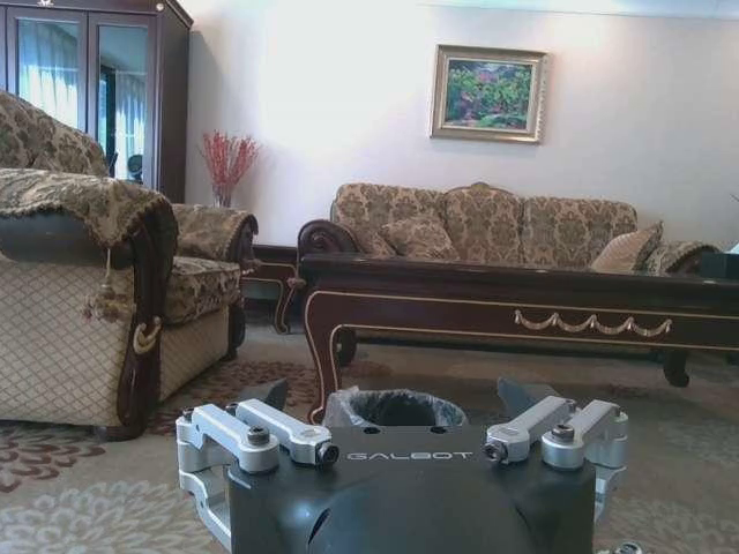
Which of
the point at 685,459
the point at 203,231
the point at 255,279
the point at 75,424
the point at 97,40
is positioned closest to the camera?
the point at 75,424

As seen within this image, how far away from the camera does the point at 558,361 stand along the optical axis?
2404mm

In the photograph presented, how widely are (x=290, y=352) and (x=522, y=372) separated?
3.654 feet

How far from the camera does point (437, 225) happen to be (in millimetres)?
2970

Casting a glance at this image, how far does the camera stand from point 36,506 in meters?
0.888

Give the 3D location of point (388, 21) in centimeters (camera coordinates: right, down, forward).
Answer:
(11.9, -189.6, 326.9)

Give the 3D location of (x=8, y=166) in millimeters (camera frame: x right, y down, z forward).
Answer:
(-1153, -371, 1431)

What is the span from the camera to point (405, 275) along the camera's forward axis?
1.299 m

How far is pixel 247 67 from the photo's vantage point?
10.859ft

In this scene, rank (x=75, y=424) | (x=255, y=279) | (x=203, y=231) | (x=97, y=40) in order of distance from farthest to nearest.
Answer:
(x=97, y=40)
(x=255, y=279)
(x=203, y=231)
(x=75, y=424)

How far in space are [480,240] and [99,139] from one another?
2.568m

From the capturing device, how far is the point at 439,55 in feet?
10.722

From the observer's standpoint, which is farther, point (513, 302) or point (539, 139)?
point (539, 139)

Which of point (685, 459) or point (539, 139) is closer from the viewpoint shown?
point (685, 459)

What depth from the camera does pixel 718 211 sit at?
10.929 ft

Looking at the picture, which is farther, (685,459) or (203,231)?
(203,231)

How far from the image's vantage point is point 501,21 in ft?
10.683

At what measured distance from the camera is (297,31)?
3.286 m

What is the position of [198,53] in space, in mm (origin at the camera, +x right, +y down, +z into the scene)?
(-1273, -1683, 3306)

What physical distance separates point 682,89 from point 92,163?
12.463ft

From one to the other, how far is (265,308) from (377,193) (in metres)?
1.167

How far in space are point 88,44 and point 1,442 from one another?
277.2 centimetres

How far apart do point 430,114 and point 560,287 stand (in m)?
2.372
